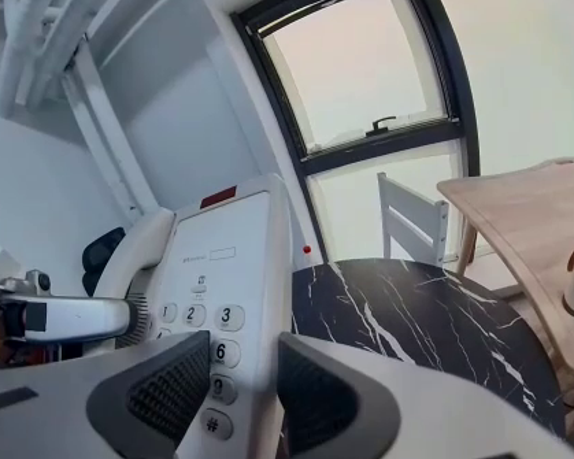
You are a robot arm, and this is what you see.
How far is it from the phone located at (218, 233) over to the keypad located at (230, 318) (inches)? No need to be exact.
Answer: 2
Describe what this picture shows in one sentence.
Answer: A gripper is holding a white push-button telephone near a round black table with white veins, with a white chair, a wooden table and a dark-framed window behind it.
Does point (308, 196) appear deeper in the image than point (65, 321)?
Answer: Yes.
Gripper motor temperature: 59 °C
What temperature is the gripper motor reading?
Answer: The gripper motor is reading 59 °C.
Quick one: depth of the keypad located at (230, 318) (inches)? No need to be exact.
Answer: 4
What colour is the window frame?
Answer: Black
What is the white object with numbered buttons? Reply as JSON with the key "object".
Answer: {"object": "telephone"}
